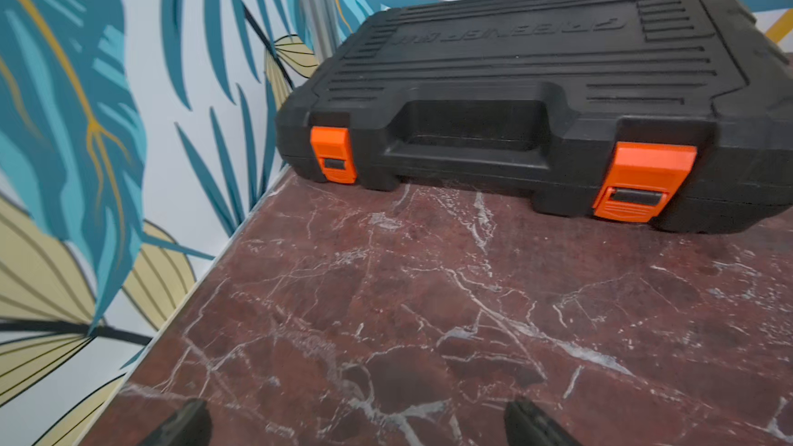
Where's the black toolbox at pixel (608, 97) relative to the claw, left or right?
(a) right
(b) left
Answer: (a) right
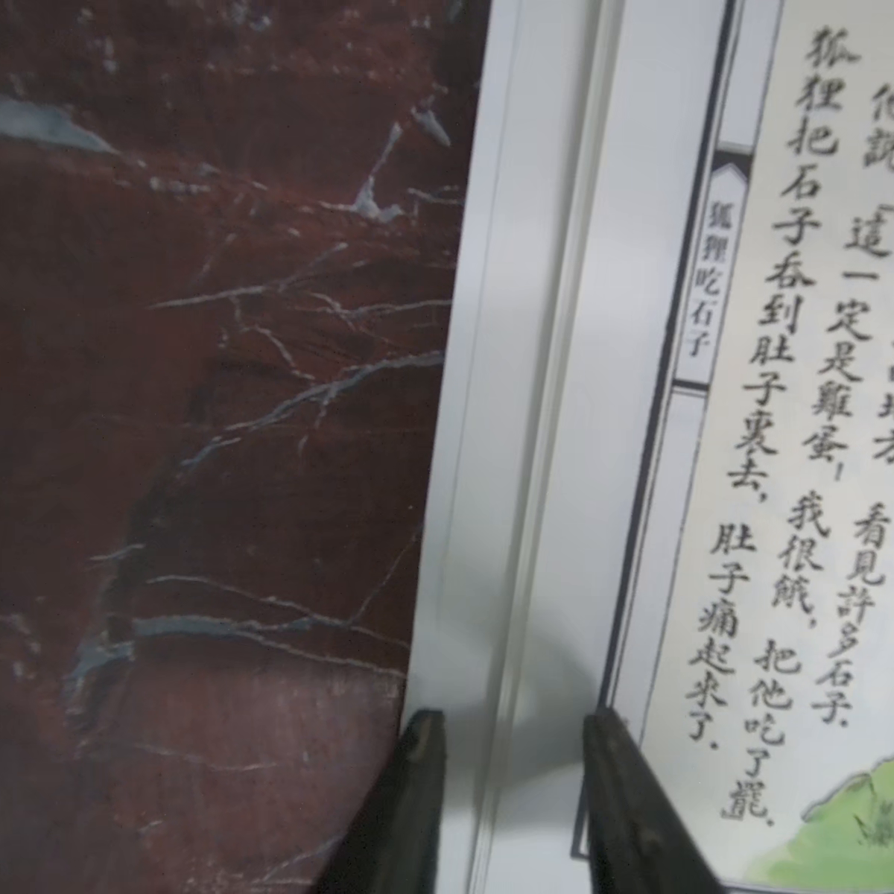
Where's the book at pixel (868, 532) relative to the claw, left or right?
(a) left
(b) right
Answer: (b) right
